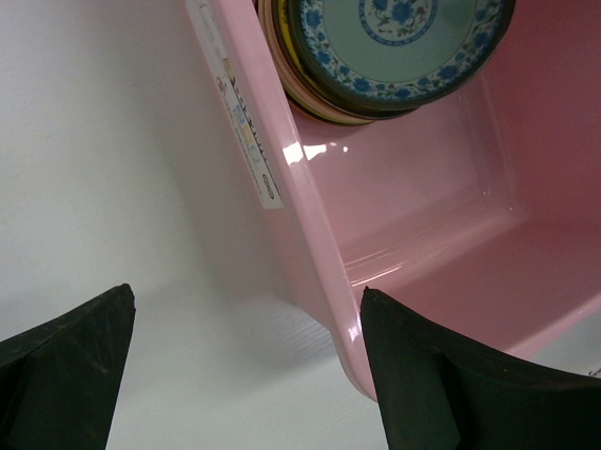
Query: how far from the blue plate located at [395, 37] are the gripper tips right now
I need it in metres.
Result: 0.243 m
